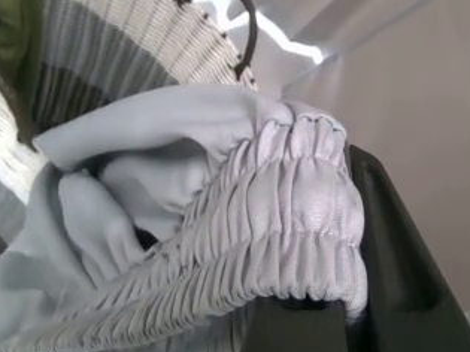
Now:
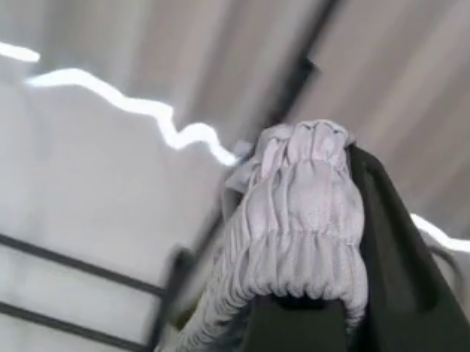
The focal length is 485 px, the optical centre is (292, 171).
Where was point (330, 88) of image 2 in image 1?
out of view
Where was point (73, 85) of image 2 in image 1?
out of view
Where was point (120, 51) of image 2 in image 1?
out of view
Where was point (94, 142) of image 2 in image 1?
out of view
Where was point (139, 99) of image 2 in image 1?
out of view
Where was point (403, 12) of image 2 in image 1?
out of view
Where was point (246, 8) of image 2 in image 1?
out of view
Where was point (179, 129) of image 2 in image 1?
out of view
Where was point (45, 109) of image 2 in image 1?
out of view
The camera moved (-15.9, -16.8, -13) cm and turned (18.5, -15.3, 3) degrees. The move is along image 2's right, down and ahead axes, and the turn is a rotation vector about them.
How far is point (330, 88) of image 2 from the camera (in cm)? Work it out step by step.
In image 1: out of view, so can't triangulate
Depth by eye ≈ 141.6 cm
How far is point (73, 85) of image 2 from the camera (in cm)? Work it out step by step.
In image 1: out of view, so can't triangulate
Depth by eye ≈ 145.2 cm
